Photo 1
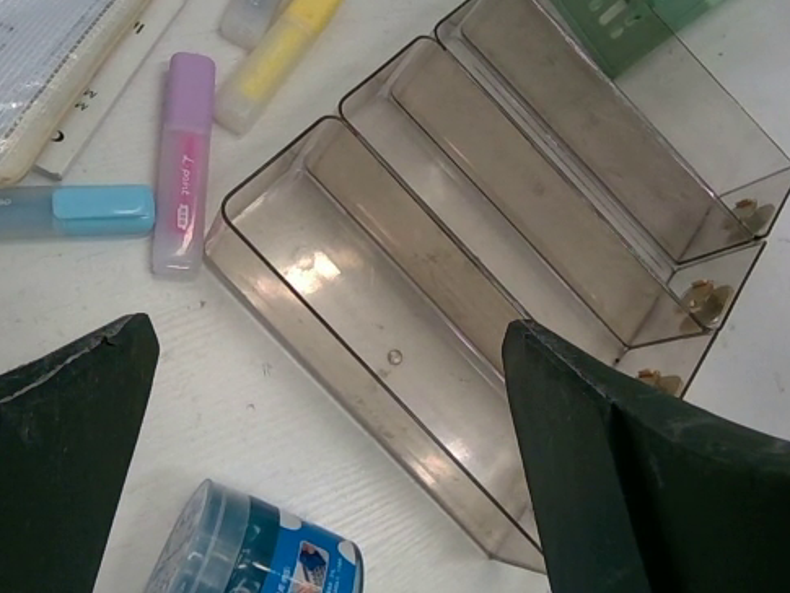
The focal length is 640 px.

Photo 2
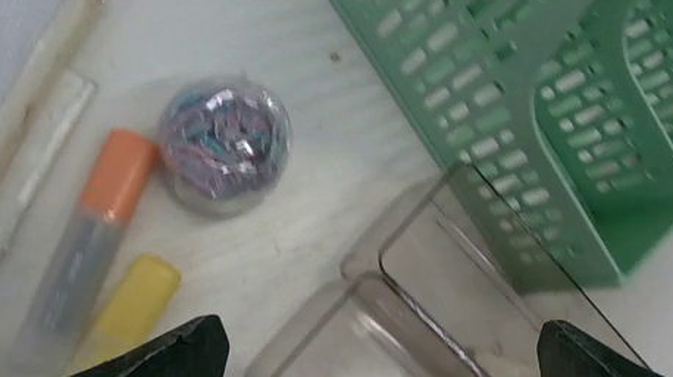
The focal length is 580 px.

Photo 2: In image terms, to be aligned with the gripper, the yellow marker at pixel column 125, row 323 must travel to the right.
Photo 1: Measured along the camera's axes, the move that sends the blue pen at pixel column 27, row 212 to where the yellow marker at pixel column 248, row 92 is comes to 9.1 cm right, 7.0 cm up and 5.9 cm forward.
